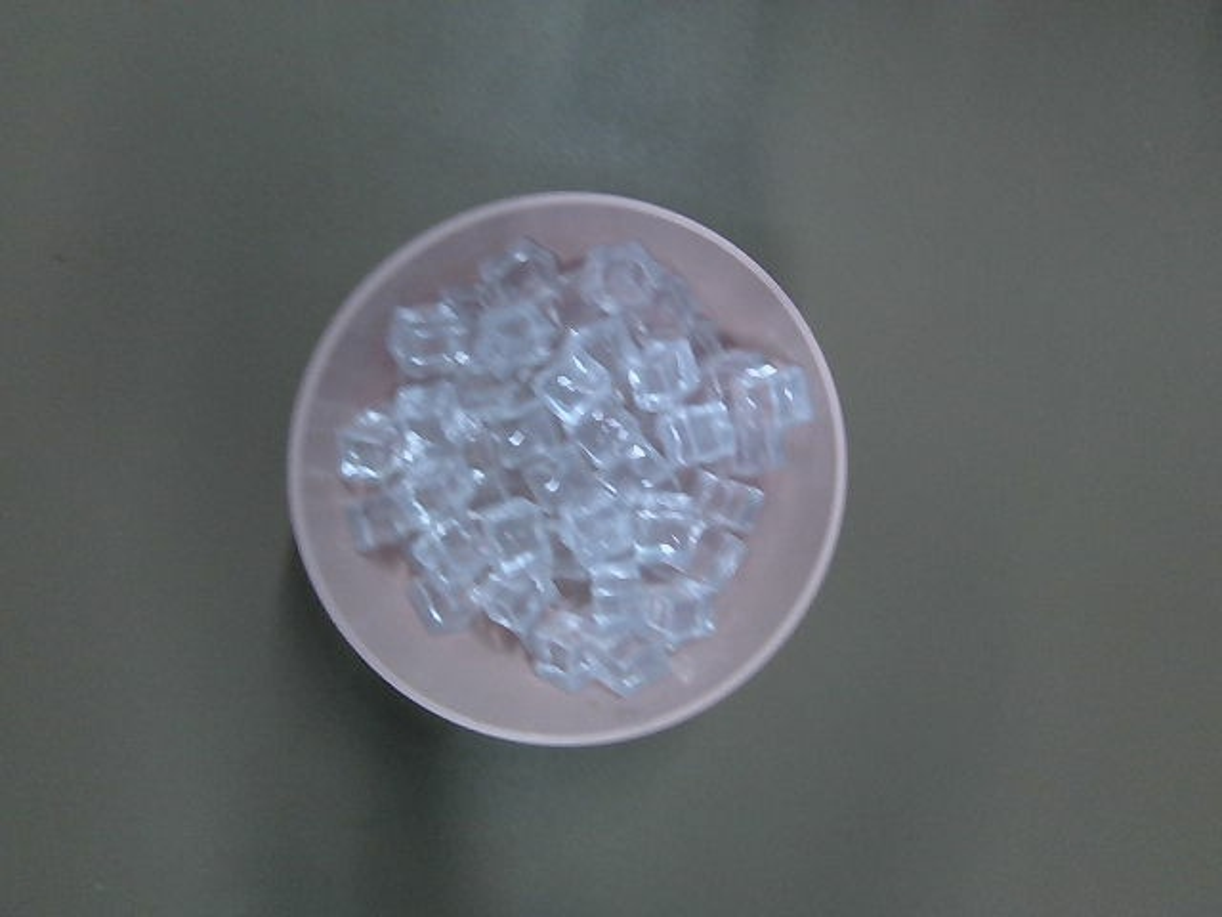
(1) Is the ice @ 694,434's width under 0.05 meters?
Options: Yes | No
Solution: Yes
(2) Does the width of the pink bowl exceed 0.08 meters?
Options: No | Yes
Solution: Yes
